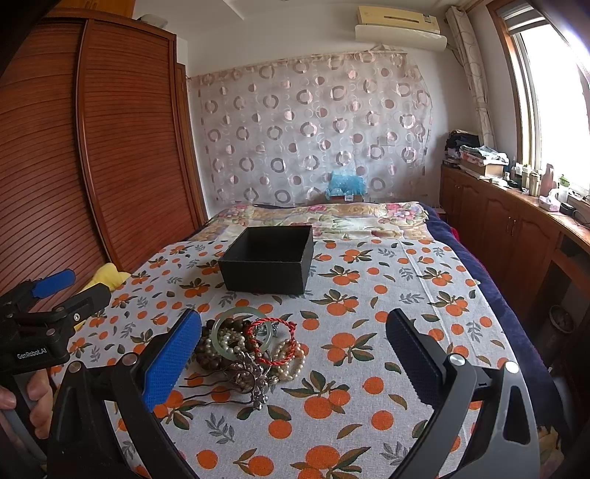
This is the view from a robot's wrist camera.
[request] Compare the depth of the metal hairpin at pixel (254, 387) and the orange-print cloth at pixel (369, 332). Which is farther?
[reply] orange-print cloth
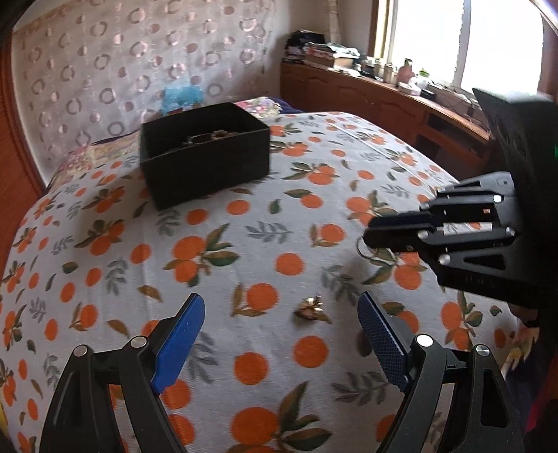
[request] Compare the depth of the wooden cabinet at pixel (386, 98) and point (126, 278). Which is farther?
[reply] wooden cabinet at pixel (386, 98)
